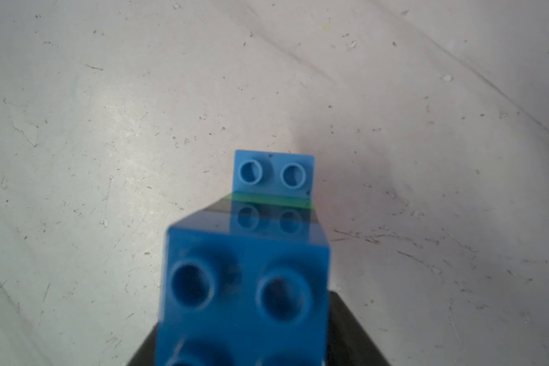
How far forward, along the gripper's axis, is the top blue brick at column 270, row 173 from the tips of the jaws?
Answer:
roughly 3.4 cm
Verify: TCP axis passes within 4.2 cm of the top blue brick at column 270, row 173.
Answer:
yes
